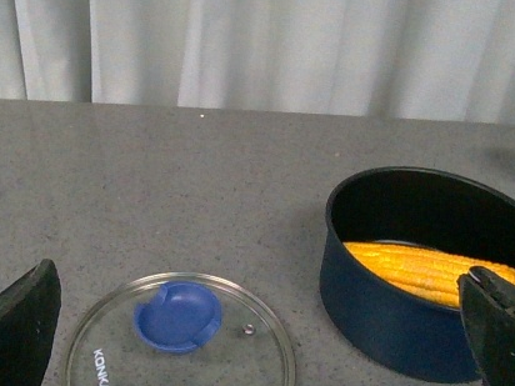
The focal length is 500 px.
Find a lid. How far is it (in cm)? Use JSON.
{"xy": [179, 369], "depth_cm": 35.5}
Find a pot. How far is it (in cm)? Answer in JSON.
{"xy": [398, 317], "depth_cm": 32.7}
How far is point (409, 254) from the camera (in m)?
0.394
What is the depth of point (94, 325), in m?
0.387
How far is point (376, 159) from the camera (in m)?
0.621
